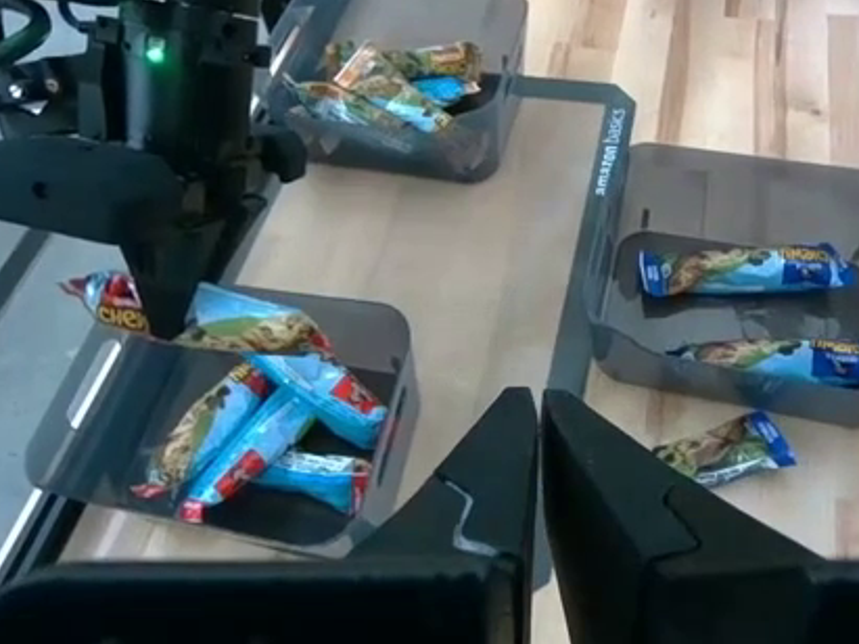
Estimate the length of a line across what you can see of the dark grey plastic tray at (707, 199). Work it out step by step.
True size ≈ 15.2 cm
Opposite edges: (763, 407), (797, 163)
Size in pixels = √((797 - 763)² + (407 - 163)²) = 246 px
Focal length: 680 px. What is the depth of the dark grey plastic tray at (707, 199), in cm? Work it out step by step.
Distance from the camera = focal length × true size / size in pixels = 680 × 15.2 / 246 = 42.0 cm
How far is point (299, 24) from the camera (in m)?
0.563
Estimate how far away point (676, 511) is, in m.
0.066
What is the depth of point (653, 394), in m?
0.428
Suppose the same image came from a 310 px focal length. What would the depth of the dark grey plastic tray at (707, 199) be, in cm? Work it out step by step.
Distance from the camera = focal length × true size / size in pixels = 310 × 15.2 / 246 = 19.2 cm
